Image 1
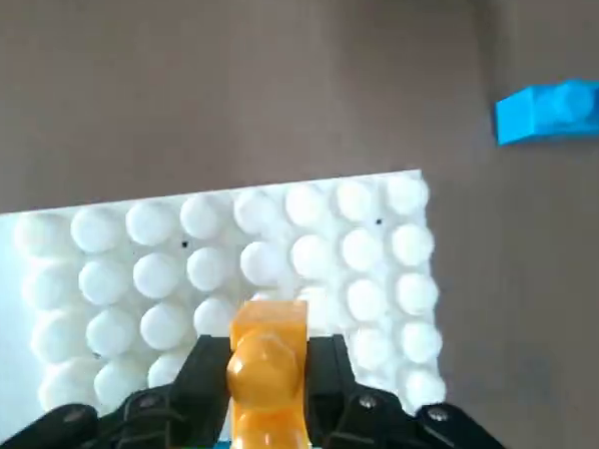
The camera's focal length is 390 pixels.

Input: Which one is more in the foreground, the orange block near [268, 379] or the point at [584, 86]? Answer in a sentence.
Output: Comparing the orange block near [268, 379] and the point at [584, 86], the smaller distance from the camera belongs to the orange block near [268, 379].
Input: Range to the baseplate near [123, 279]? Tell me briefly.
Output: The baseplate near [123, 279] sits 22.9 centimeters from the camera.
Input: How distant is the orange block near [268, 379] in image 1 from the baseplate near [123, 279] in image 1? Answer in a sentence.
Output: A straight line from the baseplate near [123, 279] in image 1 to the orange block near [268, 379] in image 1 would be 14.8 centimeters long.
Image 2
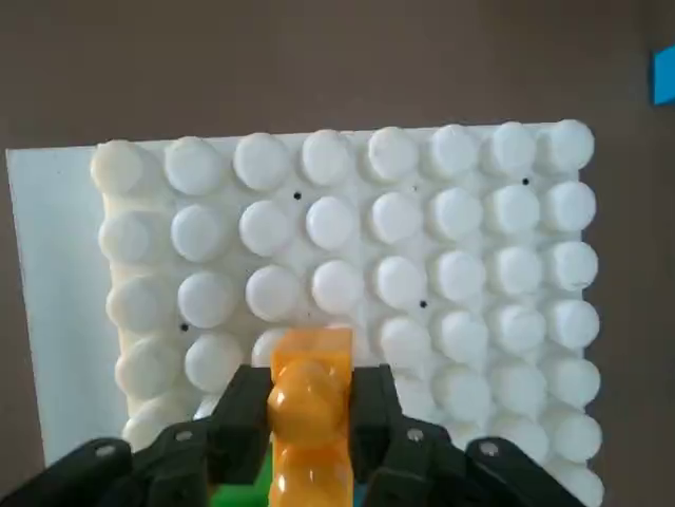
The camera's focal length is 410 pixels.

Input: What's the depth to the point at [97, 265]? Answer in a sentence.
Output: In this image, the depth of the point at [97, 265] is roughly 20.6 centimeters.
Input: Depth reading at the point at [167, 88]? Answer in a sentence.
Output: The picture puts the point at [167, 88] at a depth of 21.3 centimeters.
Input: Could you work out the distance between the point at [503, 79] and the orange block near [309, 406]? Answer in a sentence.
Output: The distance from the point at [503, 79] to the orange block near [309, 406] is 21.9 centimeters.
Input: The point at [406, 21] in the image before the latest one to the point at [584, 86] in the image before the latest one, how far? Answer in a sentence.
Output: Measured in 3D, the distance from the point at [406, 21] in the image before the latest one to the point at [584, 86] in the image before the latest one is 12.1 centimeters.
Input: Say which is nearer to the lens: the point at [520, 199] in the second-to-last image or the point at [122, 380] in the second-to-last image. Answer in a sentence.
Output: In the depth comparison of the point at [520, 199] in the second-to-last image and the point at [122, 380] in the second-to-last image, the closer one is the point at [122, 380] in the second-to-last image.
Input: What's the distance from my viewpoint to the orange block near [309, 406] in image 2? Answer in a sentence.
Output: From the lens, the orange block near [309, 406] in image 2 is about 11.7 centimeters away.
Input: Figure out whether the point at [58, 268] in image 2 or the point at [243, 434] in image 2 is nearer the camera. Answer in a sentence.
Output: Weighing the point at [243, 434] in image 2 against the point at [58, 268] in image 2 for camera distance, the nearer is the point at [243, 434] in image 2.
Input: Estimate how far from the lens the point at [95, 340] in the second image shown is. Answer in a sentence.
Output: The distance from the camera to the point at [95, 340] in the second image shown is 20.9 centimeters.
